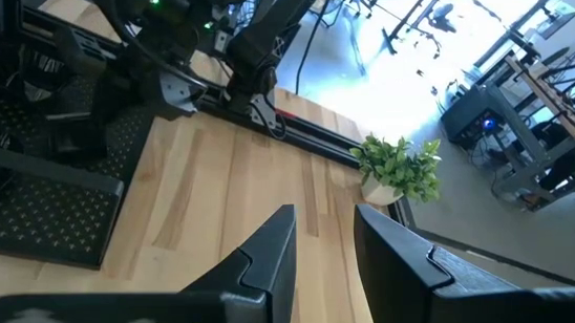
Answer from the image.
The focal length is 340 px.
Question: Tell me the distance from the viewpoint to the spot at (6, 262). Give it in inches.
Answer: 13.6 inches

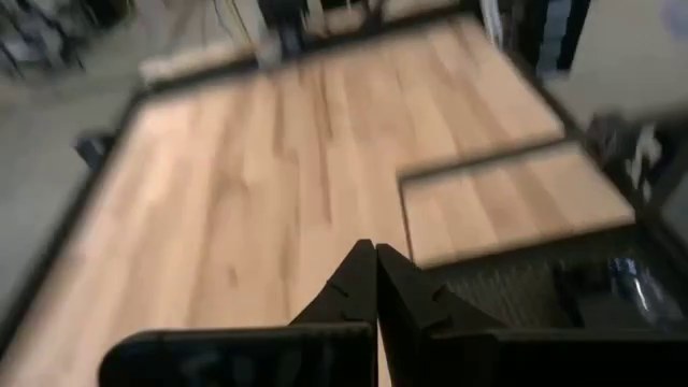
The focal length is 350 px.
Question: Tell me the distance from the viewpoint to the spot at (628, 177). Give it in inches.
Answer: 14.7 inches

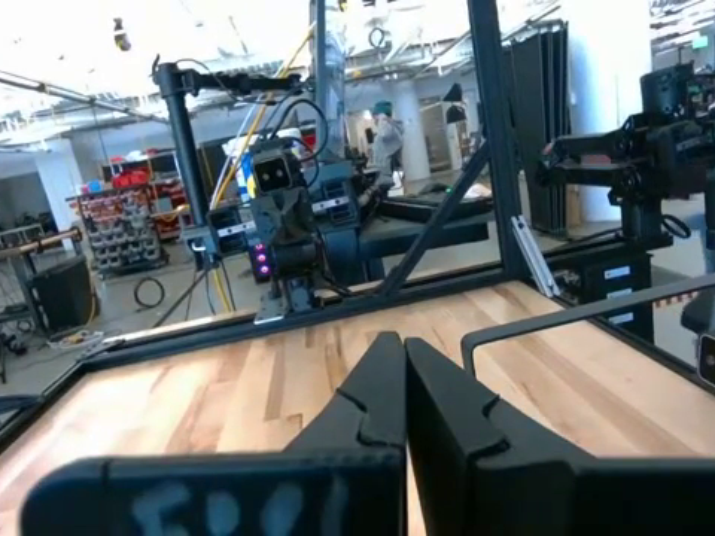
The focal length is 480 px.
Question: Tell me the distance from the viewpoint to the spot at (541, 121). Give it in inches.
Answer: 128.2 inches

